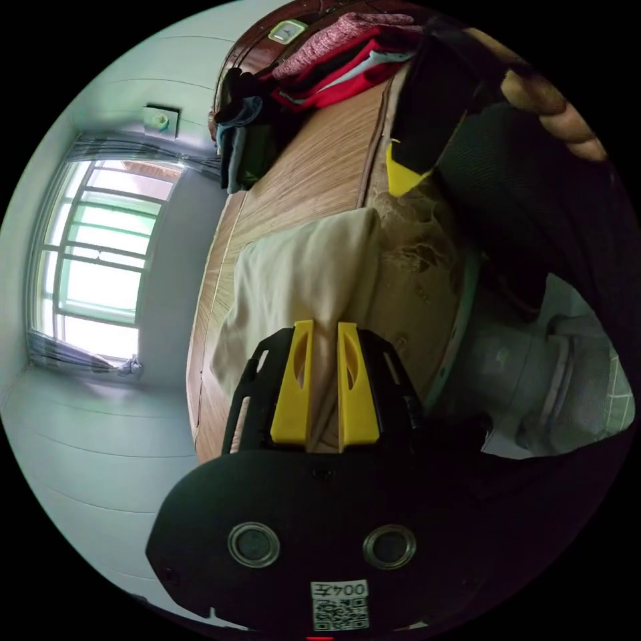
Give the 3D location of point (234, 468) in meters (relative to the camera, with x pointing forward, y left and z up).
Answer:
(0.045, 0.028, -0.044)

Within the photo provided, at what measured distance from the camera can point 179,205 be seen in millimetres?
1704

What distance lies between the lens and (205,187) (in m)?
1.81

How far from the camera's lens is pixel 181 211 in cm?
175.5

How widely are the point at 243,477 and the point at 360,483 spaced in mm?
35

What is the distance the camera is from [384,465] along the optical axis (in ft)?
0.15

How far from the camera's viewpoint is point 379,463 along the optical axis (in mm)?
48

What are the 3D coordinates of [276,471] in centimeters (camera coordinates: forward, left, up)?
(4.6, 1.4, -4.3)

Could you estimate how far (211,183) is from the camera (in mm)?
1835

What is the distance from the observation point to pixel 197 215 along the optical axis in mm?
1886

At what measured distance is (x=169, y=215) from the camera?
5.479ft

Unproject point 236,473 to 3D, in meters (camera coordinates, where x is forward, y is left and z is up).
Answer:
(0.044, 0.026, -0.045)

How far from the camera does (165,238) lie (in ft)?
5.70
